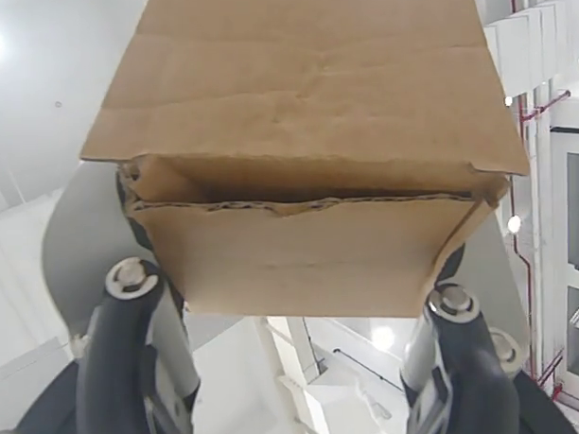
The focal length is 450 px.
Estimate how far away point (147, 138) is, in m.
0.09
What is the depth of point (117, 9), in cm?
230.8
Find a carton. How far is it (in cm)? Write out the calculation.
Location: (301, 128)
Endpoints: (92, 125), (518, 134)
Span in the image = √((518 - 92)² + (134 - 125)²) = 426 px
True span ≈ 8.3 cm
Distance = focal length × true span / span in the image = 450 × 8.3 / 426 = 8.8 cm
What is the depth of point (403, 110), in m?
0.09
